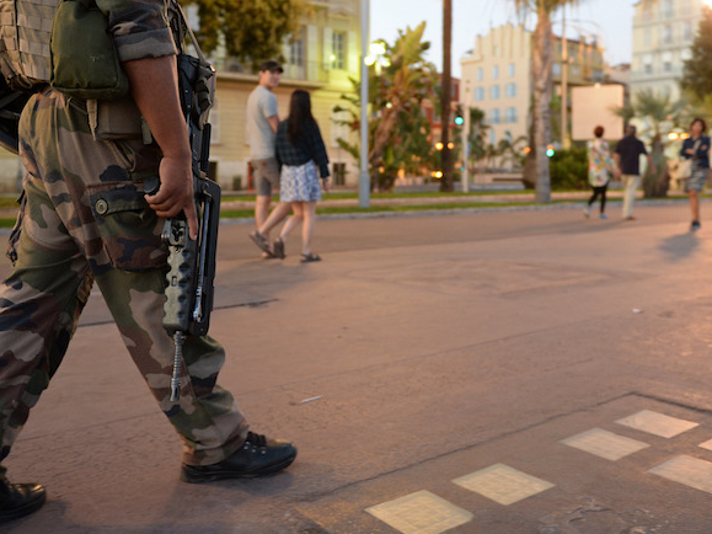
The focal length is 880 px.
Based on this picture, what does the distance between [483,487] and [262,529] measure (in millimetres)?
700

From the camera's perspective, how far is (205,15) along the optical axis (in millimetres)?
27184

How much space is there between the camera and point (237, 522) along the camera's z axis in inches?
93.5

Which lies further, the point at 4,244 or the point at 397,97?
the point at 397,97

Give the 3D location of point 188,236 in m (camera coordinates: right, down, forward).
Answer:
(-0.45, -0.08, 2.35)

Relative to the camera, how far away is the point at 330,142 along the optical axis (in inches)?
1579

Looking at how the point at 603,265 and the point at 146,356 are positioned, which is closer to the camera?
the point at 146,356

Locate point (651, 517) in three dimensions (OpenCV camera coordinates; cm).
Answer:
(81, 69, 242)

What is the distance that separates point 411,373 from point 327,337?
3.08ft

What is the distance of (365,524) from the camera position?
237 cm

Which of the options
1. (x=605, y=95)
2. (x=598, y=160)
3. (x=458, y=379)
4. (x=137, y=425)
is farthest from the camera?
(x=605, y=95)

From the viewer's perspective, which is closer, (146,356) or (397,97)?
(146,356)

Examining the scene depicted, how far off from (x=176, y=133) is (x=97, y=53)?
273 millimetres

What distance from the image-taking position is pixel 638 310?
581 cm

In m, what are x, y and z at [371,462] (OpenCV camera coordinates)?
(0.05, 0.64, 2.87)

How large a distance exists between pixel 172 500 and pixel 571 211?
1818cm

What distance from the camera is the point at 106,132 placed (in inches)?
88.4

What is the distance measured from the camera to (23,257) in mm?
2403

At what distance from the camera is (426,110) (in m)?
66.2

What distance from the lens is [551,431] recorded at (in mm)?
3187

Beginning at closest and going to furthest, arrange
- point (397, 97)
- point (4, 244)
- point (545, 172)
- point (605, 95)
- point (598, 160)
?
point (4, 244) < point (598, 160) < point (545, 172) < point (397, 97) < point (605, 95)

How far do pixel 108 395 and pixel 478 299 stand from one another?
10.5 feet

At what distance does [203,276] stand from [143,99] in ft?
1.62
